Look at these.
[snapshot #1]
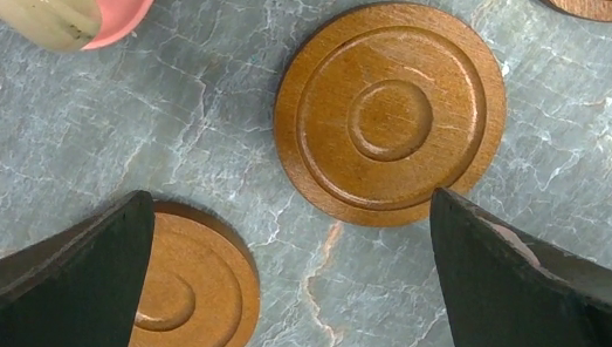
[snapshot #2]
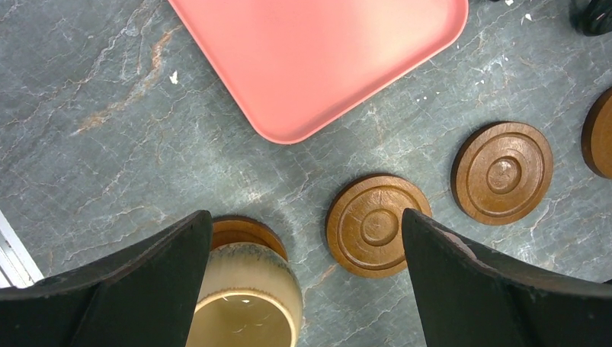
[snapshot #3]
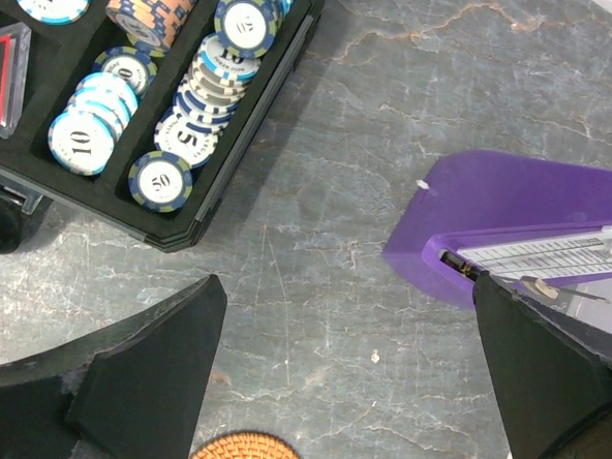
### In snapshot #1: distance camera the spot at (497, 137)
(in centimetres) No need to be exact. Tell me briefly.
It's roughly 24cm from the lens.

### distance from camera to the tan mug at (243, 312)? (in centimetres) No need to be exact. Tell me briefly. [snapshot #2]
The tan mug at (243, 312) sits about 27cm away.

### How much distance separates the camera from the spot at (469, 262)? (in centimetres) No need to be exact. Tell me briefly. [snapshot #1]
It's roughly 12cm from the lens.

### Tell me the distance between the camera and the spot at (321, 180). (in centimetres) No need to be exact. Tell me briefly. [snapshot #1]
The camera is 24cm from the spot at (321, 180).

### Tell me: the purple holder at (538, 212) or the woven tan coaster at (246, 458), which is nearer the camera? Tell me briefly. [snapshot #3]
It looks like the purple holder is nearer.

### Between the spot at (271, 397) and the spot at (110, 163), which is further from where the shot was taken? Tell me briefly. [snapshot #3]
The spot at (271, 397), it's more distant.

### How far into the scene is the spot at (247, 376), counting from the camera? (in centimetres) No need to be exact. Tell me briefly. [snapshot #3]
Somewhere near 35cm.

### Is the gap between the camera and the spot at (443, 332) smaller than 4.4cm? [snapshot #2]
no

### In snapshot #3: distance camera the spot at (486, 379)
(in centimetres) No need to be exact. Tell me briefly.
The spot at (486, 379) sits about 37cm away.

